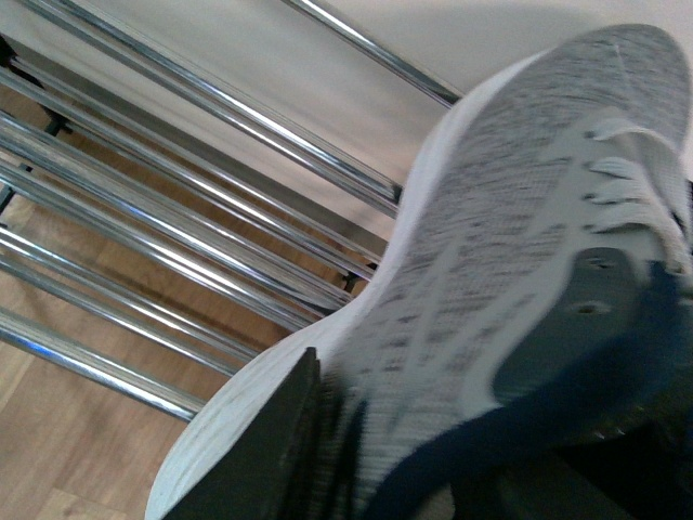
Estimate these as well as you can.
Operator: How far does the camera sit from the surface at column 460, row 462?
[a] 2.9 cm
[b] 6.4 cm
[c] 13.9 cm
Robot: b
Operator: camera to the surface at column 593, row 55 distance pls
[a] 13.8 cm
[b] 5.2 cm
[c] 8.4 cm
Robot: a
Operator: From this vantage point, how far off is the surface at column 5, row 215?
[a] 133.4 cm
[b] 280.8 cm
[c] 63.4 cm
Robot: c
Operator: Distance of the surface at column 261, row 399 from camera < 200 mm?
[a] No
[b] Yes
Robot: b
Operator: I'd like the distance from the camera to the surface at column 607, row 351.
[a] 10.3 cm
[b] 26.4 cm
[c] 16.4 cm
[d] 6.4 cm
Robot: d
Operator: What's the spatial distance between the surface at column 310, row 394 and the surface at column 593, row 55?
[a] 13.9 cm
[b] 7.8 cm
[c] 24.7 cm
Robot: a
